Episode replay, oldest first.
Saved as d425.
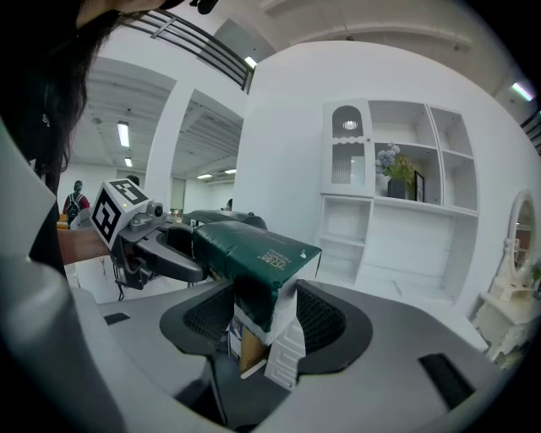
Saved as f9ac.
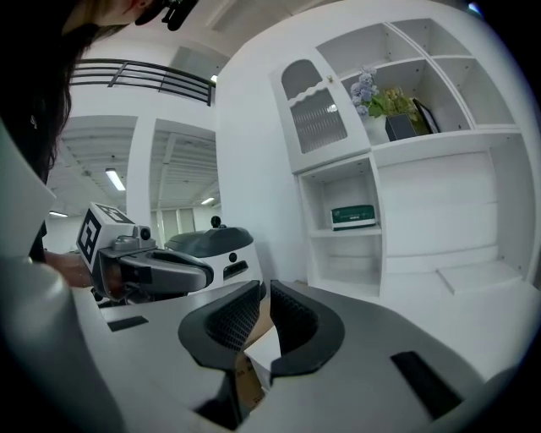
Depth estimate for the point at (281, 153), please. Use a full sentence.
Measured from the camera, the point at (281, 153) is 86.2 cm away.
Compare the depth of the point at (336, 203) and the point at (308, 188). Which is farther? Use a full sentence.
From the camera's viewpoint, the farther of the point at (336, 203) and the point at (308, 188) is the point at (336, 203).
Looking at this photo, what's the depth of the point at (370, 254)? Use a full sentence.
The camera is separated from the point at (370, 254) by 52.5 cm.
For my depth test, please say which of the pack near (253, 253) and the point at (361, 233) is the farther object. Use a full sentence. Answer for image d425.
As for the pack near (253, 253) and the point at (361, 233), the farther away is the point at (361, 233).
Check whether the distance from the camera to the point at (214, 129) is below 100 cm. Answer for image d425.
no
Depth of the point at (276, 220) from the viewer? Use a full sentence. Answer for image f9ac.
Relative to the camera, the point at (276, 220) sits at a depth of 93.6 cm.
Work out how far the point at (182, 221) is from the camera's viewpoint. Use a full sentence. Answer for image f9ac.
From the lens, the point at (182, 221) is about 645.8 cm away.
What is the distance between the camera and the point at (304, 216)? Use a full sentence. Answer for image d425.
The distance between the lens and the point at (304, 216) is 106.9 cm.
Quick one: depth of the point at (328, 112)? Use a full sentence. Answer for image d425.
From the lens, the point at (328, 112) is about 67.7 cm away.
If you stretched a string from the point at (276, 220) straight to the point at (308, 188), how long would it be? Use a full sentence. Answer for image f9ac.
distance from the point at (276, 220) to the point at (308, 188) is roughly 43.9 cm
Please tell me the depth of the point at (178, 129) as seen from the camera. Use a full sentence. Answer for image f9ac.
The camera is separated from the point at (178, 129) by 129.1 cm.
